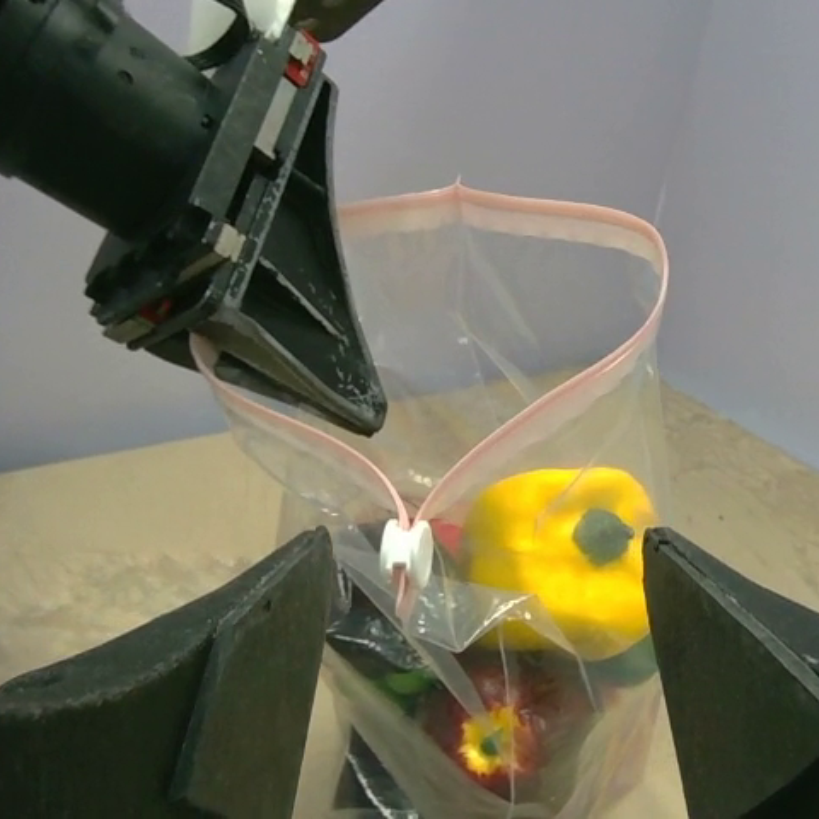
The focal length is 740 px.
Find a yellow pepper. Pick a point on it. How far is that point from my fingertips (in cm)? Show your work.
Where the fingertips would meet: pixel (487, 551), depth ≈ 14.8 cm
Yellow pepper: pixel (555, 524), depth ≈ 26.8 cm
Forward = object depth - fingertip depth = 26.8 - 14.8 = 12.0 cm
Right of the fingertips ≈ 2.3 cm
Down from the fingertips ≈ 1.2 cm
Distance = sqrt(forward^2 + right^2 + down^2) = sqrt(12.0^2 + 2.3^2 + 1.2^2) = 12.3 cm
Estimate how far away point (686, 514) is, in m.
0.64
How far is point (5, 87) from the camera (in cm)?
18.7
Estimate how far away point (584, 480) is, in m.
0.28
